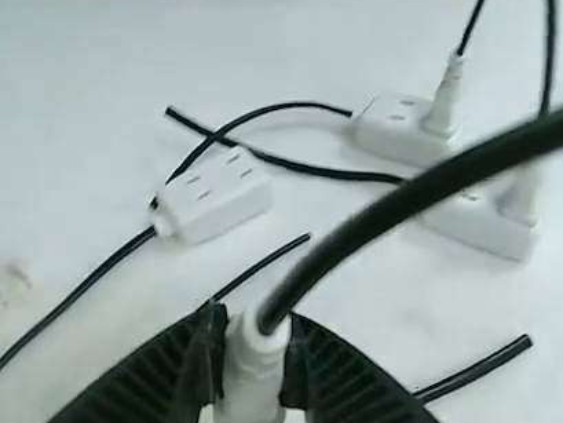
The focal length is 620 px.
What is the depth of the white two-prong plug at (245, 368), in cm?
13.7
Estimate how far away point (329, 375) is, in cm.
11.1
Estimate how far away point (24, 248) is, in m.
0.305
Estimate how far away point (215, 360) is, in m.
0.125
